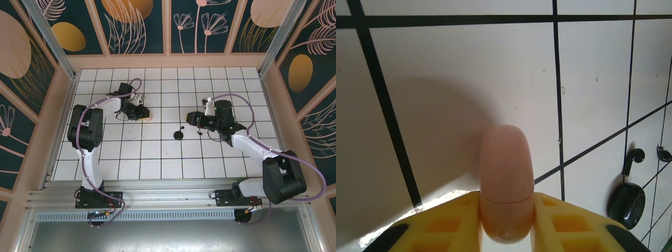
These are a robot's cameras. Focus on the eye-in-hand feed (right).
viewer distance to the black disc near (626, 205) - 0.203 metres
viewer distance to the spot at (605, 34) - 0.156 metres
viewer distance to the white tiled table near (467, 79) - 0.098 metres
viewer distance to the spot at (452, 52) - 0.092 metres
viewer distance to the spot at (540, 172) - 0.142 metres
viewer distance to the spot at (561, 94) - 0.140 metres
